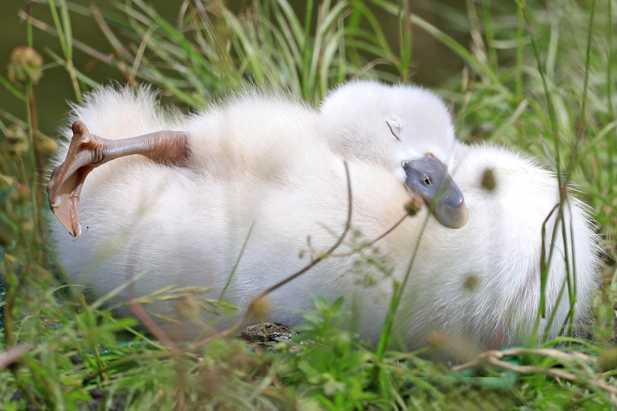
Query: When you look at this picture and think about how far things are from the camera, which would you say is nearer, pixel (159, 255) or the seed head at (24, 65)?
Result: the seed head at (24, 65)
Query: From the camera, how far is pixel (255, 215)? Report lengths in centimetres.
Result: 37.3 centimeters
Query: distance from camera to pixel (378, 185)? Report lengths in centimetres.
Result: 37.9 centimeters
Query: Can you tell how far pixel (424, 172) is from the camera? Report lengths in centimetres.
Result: 39.1 centimeters
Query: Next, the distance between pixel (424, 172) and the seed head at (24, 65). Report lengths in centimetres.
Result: 18.1 centimeters
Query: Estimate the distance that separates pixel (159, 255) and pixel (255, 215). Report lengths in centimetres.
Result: 4.8 centimeters
